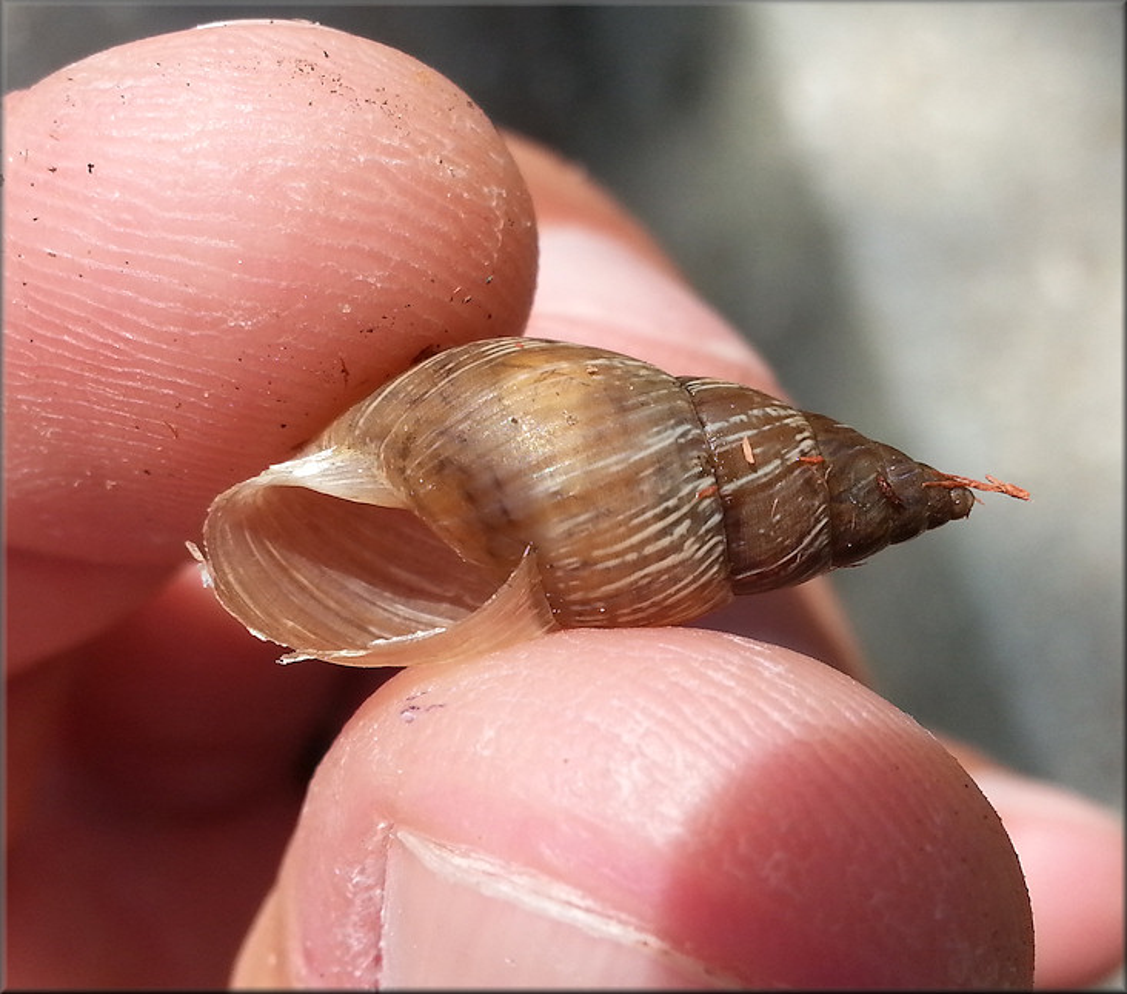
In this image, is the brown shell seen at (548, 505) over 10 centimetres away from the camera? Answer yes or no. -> No
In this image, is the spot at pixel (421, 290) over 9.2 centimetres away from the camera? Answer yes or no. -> No
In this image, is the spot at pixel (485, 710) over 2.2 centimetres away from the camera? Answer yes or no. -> Yes
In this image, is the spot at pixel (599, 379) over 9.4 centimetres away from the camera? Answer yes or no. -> No
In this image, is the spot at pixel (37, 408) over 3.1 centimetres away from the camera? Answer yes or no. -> Yes
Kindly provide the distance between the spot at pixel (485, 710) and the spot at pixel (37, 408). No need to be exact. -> 2 centimetres or so.
